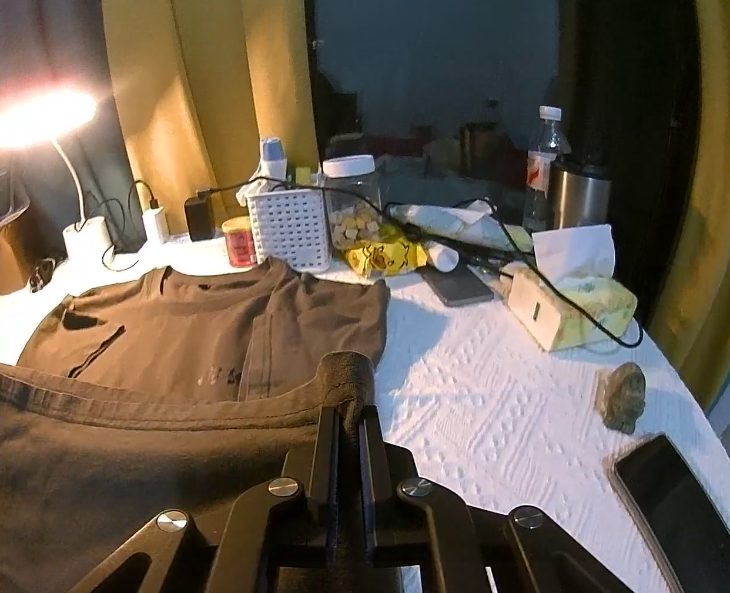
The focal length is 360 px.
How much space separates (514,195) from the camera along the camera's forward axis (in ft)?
2.446

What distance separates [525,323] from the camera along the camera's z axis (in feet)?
1.169

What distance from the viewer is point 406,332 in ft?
1.183

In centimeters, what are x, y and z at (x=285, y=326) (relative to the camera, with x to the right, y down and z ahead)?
(-7.9, 3.0, 35.6)

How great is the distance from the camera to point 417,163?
2.357 feet

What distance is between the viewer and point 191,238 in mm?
522

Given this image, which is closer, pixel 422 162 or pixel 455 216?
pixel 455 216

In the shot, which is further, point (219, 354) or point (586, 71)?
point (586, 71)

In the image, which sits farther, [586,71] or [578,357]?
[586,71]

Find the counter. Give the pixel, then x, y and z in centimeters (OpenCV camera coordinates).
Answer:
(498,407), at (10.8, 8.8, 27.0)

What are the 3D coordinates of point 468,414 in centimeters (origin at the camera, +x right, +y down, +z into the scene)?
(8.1, 9.1, 26.6)

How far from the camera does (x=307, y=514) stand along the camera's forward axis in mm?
64

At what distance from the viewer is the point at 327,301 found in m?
0.388

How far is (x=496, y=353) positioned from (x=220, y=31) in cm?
55.6

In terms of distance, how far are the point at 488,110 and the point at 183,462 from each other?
80.2cm

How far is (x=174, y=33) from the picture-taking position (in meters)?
0.348

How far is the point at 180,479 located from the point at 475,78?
2.657 feet

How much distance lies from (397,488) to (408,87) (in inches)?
28.64
